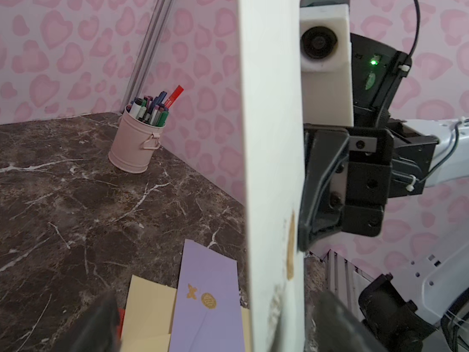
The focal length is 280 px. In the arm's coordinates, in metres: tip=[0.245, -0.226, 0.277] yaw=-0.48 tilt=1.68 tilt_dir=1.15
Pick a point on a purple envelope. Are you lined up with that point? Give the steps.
Purple envelope: at (207, 344)
Where the gripper would land if lowered vertically: below the image
Offset right in the image ≈ 0.109 m
Offset up in the image ≈ 0.199 m
Image right, in the arm's axes = (cos(yaw), sin(yaw)) = (cos(-0.48), sin(-0.48)) = (0.887, -0.462)
Image up, in the arm's axes = (-sin(yaw), cos(yaw)) = (0.462, 0.887)
Move = offset right × image right + offset up × image up = 0.109 × (0.887, -0.462) + 0.199 × (0.462, 0.887) = (0.189, 0.126) m
Goal = tip + move = (0.245, -0.226) + (0.189, 0.126) = (0.434, -0.100) m
Length of the move = √(0.189² + 0.126²) = 0.227 m
Lined up (within 0.02 m)? 0.227 ≥ 0.02, so no
